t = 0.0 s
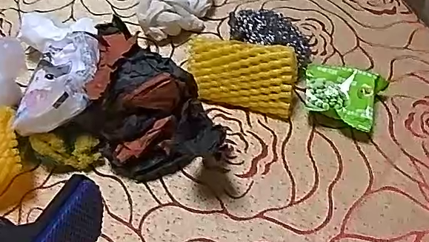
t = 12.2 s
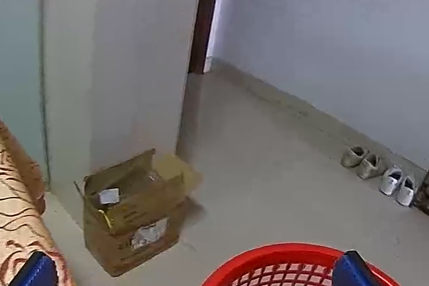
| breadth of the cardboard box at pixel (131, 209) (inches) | 14.6 |
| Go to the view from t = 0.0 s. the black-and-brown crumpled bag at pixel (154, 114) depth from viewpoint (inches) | 10.5 |
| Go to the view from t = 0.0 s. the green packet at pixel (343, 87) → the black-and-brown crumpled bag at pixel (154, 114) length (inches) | 4.9 |
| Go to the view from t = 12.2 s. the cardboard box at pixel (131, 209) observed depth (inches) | 37.9 |
